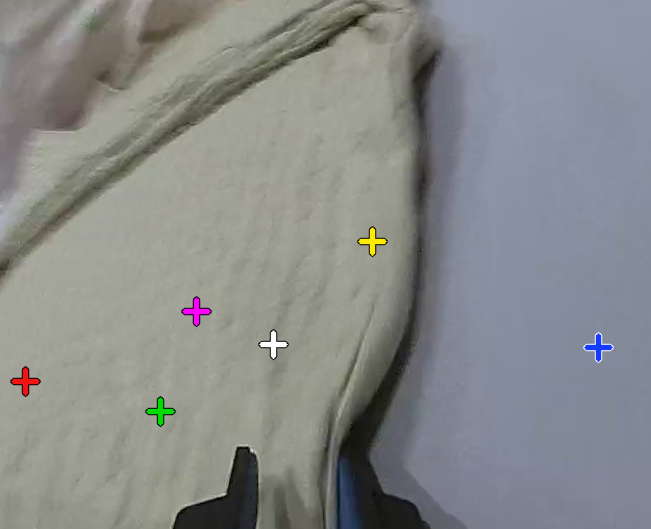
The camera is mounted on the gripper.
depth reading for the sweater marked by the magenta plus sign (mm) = 177
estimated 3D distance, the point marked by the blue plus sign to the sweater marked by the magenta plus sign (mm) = 133
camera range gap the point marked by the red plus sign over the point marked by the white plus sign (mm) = 98
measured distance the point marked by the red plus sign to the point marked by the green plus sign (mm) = 137
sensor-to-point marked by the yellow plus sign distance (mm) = 140
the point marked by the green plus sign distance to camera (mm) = 161
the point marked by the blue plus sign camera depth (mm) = 88
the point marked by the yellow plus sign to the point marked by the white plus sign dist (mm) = 41
